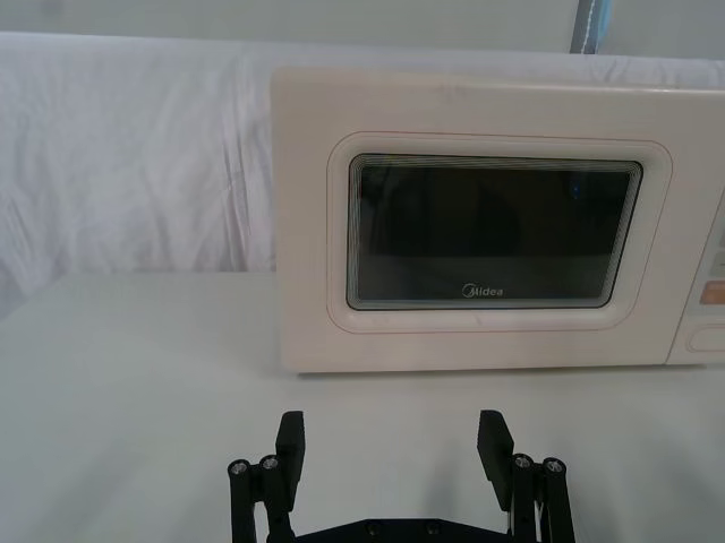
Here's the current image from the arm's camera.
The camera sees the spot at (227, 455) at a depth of 12.6 in.
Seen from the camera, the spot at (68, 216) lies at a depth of 24.8 in.
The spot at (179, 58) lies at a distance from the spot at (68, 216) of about 10.7 in.
